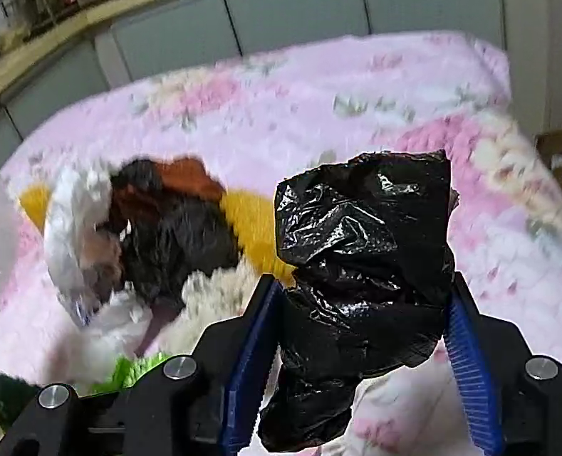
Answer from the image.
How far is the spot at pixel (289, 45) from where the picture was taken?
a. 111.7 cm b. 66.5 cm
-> a
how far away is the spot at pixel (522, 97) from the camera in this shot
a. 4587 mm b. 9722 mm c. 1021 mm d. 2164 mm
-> c
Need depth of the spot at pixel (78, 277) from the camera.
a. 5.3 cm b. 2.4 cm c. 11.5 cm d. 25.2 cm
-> d
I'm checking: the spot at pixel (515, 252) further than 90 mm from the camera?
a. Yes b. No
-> a
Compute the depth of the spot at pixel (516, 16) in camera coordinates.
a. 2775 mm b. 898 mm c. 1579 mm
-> b
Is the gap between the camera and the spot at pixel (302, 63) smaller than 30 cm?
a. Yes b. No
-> b
